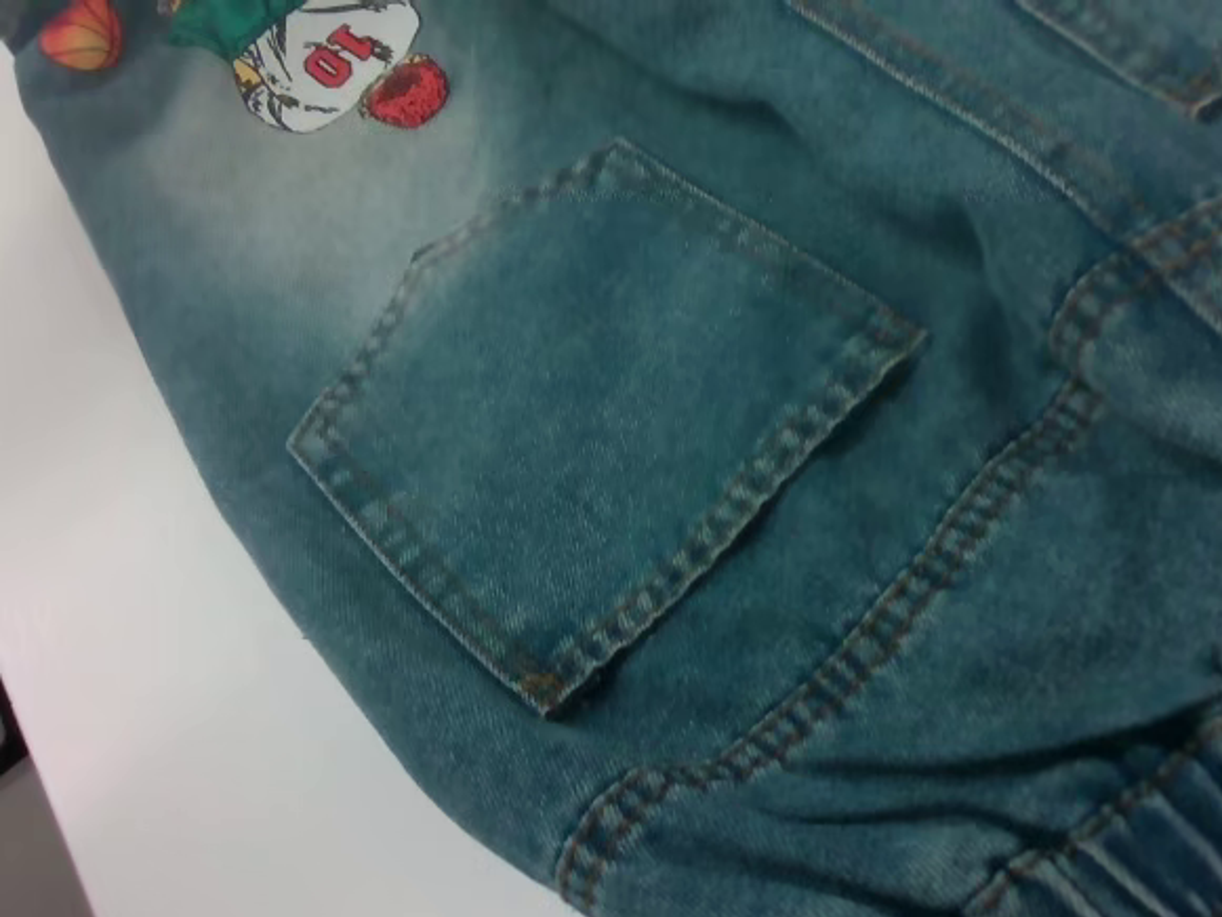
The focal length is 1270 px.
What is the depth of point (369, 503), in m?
0.31
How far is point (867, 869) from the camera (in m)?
0.23
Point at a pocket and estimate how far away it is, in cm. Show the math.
Location: (600, 373)
Endpoints: (403, 584), (743, 219)
Size in pixels = √((743 − 403)² + (584 − 219)²) = 499 px
Real size ≈ 12.0 cm
Distance from the camera = focal length × real size ÷ size in pixels = 1270 × 12.0 ÷ 499 = 30.5 cm
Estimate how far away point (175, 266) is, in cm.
38.6
